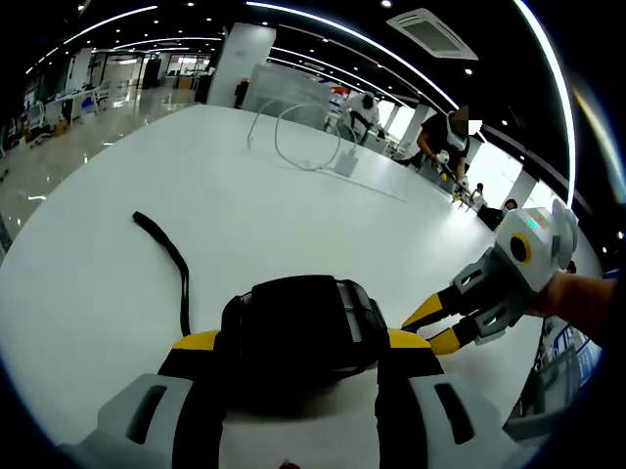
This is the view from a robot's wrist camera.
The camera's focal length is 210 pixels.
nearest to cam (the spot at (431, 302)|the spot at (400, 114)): spot at (431, 302)
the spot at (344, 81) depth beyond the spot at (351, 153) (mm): 4429
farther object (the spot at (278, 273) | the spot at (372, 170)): spot at (372, 170)
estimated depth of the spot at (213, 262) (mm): 183
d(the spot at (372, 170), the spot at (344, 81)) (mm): 6239
